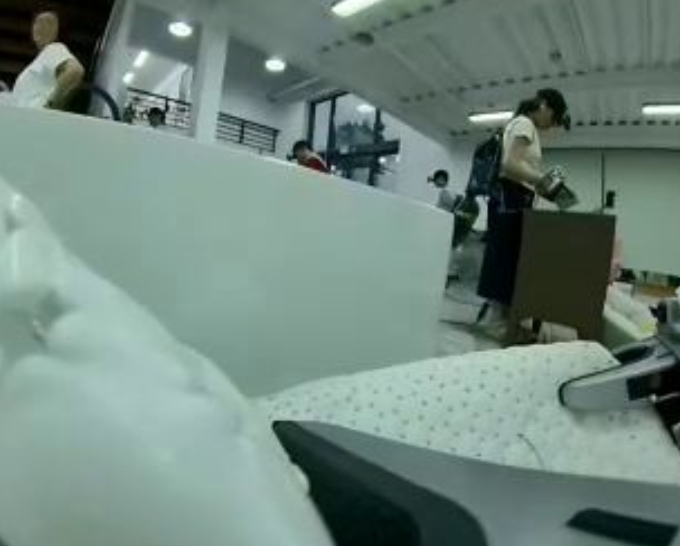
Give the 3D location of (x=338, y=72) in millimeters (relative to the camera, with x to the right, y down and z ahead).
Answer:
(81, -2549, 4000)

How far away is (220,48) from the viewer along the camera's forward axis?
2.826 meters

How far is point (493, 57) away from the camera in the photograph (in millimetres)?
3611

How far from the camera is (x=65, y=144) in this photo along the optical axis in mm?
230

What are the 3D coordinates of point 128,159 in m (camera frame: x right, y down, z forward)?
(-0.203, -0.113, 0.278)

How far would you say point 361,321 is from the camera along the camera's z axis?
1.991 feet

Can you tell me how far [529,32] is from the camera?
9.903ft

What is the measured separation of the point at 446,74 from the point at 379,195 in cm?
457.1

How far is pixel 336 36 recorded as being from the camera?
3518 millimetres

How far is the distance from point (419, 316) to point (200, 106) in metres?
2.968

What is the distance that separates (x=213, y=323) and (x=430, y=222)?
1.729ft

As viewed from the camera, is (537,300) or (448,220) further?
(537,300)

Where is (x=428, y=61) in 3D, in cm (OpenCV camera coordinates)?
(120.2, -258.9, 389.0)

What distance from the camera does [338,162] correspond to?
4536mm

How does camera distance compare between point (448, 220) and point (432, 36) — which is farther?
point (432, 36)

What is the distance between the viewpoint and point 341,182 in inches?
20.17

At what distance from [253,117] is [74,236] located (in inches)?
166.42

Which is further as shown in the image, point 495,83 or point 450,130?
point 450,130

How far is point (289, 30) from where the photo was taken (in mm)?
3341

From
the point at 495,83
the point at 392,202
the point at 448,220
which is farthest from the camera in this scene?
the point at 495,83

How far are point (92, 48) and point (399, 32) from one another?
3.297 meters

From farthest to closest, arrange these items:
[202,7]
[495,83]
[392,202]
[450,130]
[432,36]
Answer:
[450,130]
[495,83]
[432,36]
[202,7]
[392,202]

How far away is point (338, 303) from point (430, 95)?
519.5 cm
